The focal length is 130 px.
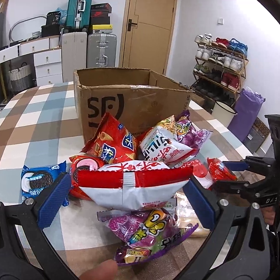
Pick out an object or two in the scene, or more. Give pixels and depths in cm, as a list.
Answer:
- red-and-white bag (130,185): 9.1 cm

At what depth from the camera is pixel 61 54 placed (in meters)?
1.059

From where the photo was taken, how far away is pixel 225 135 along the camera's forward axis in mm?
330

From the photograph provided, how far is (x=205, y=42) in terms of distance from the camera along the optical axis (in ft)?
3.674

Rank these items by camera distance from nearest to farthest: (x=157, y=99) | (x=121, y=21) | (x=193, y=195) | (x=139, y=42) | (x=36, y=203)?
(x=36, y=203) < (x=193, y=195) < (x=157, y=99) < (x=121, y=21) < (x=139, y=42)

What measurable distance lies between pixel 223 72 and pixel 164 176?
161.2 centimetres

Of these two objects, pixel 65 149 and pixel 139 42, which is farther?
pixel 139 42

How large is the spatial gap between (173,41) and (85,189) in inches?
104.68

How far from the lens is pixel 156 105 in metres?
0.206

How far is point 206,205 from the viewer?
0.225 ft

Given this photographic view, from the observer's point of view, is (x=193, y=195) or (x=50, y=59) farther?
(x=50, y=59)

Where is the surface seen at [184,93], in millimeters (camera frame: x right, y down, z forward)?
(79, -80, 214)

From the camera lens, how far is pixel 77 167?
5.93 inches

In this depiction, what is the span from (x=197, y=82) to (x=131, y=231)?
190.2cm

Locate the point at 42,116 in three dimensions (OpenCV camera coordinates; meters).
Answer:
(-0.238, -0.056, 0.259)

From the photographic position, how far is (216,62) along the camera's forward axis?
108.8 centimetres

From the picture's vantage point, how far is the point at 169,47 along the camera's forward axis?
1982 mm

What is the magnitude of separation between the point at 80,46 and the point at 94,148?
152.5 centimetres
